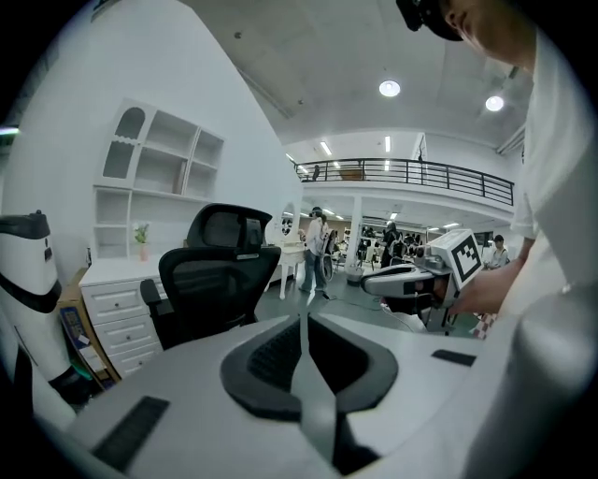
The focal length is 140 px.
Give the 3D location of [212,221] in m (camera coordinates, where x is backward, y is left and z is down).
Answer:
(-0.427, 0.295, -0.061)

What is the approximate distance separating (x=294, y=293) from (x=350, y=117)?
5.89 meters

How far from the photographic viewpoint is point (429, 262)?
0.623 ft

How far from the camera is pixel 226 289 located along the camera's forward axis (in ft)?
1.60

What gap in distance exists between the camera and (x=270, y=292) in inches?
93.31

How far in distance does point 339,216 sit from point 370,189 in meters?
3.02

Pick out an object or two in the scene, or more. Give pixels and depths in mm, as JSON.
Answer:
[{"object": "chair", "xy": [220, 282], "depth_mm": 456}]

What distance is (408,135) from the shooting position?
4.12 metres

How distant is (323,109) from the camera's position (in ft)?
13.56

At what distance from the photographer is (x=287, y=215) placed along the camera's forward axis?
268.1 cm

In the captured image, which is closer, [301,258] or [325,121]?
[301,258]

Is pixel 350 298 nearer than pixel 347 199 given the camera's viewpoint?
Yes

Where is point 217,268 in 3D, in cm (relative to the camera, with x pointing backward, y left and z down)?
(-42.8, 27.9, 9.7)

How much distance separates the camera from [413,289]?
0.602 ft

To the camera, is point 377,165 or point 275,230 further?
point 377,165

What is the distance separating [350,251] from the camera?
164.08 inches

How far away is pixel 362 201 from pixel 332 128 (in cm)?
327.7

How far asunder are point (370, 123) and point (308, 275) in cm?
543.5
